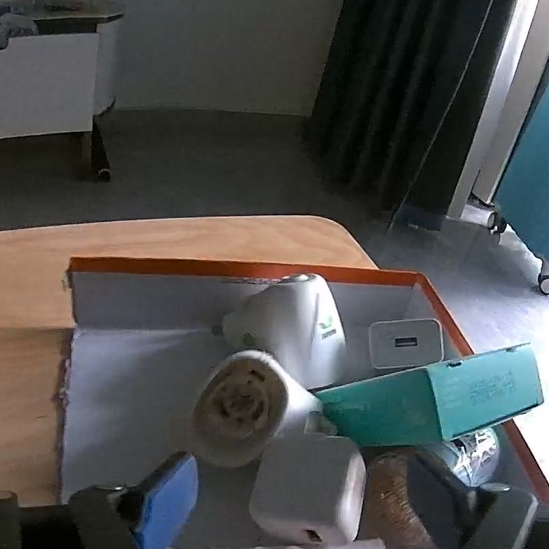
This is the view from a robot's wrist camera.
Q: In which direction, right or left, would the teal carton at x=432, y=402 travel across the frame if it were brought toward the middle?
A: Left.
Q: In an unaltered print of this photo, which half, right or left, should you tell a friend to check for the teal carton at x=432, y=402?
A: Right.
